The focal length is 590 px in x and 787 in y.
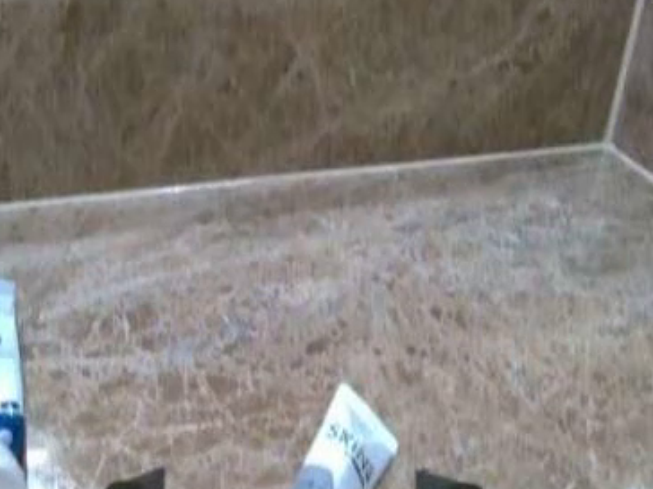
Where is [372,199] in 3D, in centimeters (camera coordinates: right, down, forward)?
(3.2, -2.4, 44.2)

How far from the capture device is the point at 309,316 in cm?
33.6

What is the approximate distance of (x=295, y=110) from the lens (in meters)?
0.442

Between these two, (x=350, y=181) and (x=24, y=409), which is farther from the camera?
(x=350, y=181)

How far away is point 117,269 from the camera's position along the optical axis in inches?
14.04

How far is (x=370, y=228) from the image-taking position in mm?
411

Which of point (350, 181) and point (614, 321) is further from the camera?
point (350, 181)

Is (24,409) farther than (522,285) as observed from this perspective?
No

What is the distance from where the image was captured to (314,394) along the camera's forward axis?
288 mm

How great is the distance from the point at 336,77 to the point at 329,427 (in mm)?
245

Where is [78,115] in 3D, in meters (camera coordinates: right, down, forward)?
(-0.176, -0.069, 0.400)

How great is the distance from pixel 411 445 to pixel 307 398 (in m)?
0.053

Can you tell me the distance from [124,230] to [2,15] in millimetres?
130

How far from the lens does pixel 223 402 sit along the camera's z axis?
28.0 cm

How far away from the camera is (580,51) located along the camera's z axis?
495mm

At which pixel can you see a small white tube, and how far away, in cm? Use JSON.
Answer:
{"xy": [327, 471], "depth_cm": 23.1}

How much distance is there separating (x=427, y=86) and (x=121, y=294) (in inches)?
10.30

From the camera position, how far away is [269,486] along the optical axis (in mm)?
244
